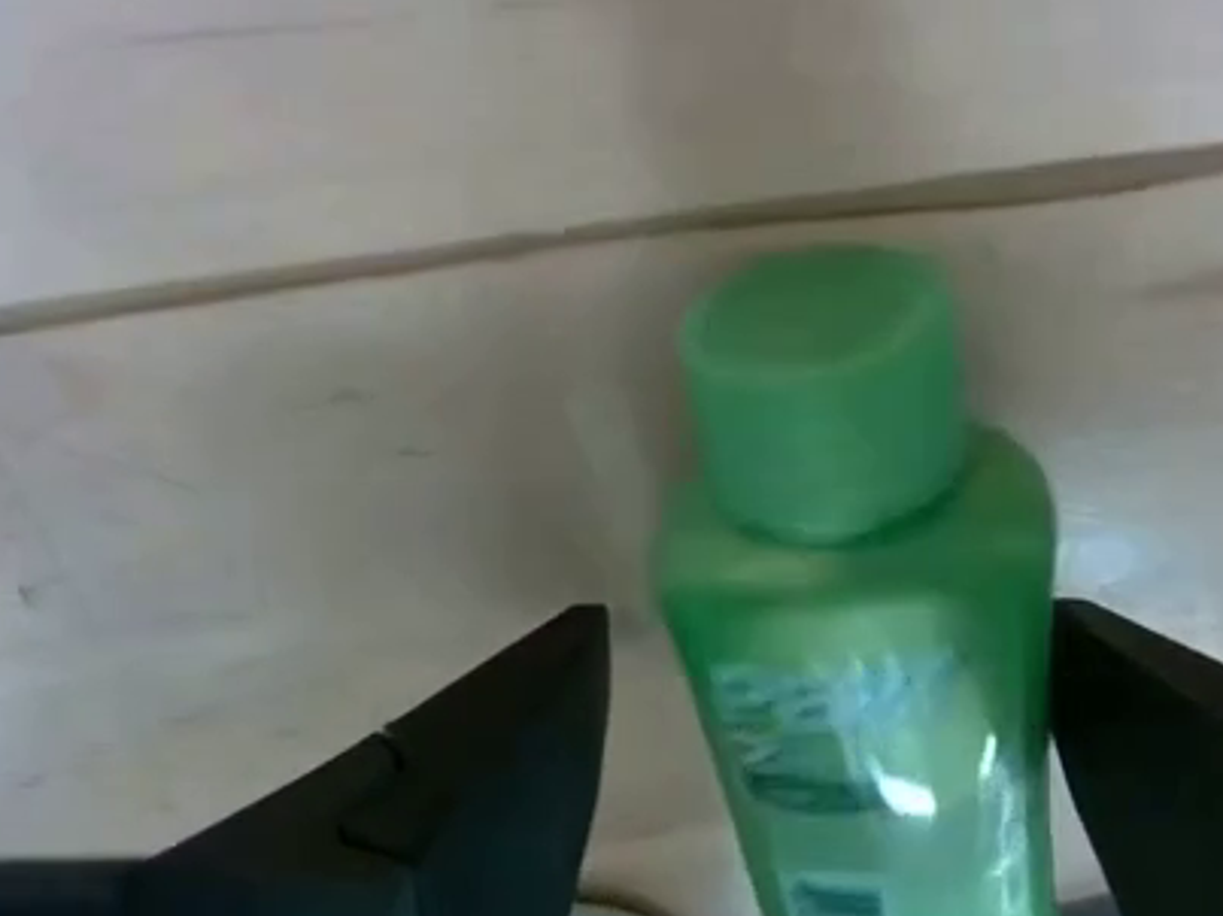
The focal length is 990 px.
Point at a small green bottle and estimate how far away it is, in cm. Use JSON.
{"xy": [848, 647], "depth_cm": 8.2}
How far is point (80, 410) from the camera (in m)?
0.091
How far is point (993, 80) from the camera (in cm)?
8.4
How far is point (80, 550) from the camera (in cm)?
9.9
